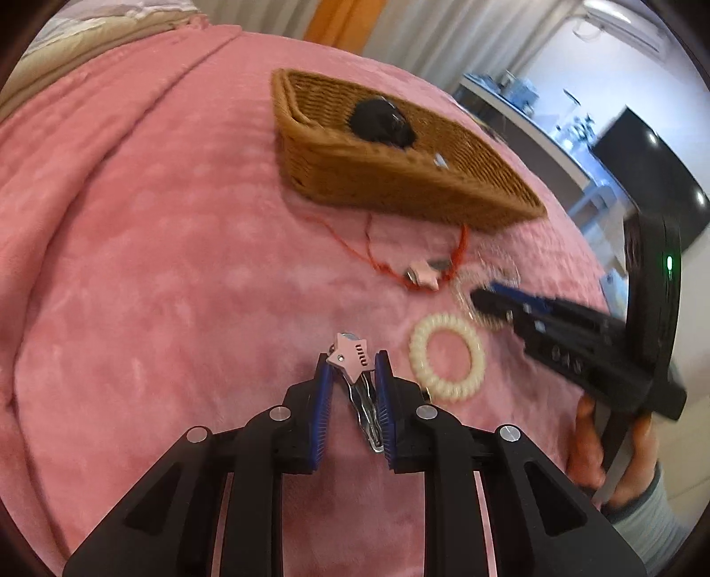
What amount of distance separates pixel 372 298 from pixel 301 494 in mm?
108

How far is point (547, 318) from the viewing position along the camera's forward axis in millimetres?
137

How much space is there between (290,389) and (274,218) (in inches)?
4.28

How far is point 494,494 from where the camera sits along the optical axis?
0.176 ft

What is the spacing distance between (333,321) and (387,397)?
0.06 m

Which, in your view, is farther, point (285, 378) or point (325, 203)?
point (325, 203)

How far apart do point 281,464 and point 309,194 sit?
163mm

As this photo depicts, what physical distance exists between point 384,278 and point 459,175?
0.294 ft

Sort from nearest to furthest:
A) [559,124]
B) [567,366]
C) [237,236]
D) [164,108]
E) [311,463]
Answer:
1. [311,463]
2. [567,366]
3. [237,236]
4. [164,108]
5. [559,124]

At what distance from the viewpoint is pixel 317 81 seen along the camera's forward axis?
22.1cm

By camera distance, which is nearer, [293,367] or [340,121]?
[293,367]

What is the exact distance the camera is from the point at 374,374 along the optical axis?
11.7cm

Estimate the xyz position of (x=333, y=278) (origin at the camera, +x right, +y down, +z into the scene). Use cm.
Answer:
(-1.2, -0.9, 15.2)

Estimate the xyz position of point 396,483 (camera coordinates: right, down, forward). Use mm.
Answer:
(19, 86, 102)

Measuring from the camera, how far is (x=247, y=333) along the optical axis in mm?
115

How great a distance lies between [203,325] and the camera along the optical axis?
10.8 cm

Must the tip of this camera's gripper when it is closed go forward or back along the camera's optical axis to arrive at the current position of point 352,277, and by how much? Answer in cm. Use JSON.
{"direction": "forward", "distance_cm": 2.7}

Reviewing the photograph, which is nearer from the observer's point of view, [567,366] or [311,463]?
[311,463]

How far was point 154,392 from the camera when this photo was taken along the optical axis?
0.08 m

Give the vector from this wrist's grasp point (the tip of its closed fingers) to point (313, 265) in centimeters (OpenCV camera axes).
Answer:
(-2.3, -5.1, 2.1)

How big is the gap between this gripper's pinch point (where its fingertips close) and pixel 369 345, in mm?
14

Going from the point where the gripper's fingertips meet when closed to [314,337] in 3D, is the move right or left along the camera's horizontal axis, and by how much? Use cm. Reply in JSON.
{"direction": "left", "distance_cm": 1.9}

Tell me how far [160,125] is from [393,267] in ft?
0.81

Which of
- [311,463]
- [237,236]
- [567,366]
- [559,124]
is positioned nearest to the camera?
[311,463]

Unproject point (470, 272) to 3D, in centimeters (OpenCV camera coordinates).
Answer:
(9.5, -1.8, 21.1)

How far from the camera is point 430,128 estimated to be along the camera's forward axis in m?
0.30

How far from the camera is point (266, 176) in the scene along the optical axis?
0.586 ft
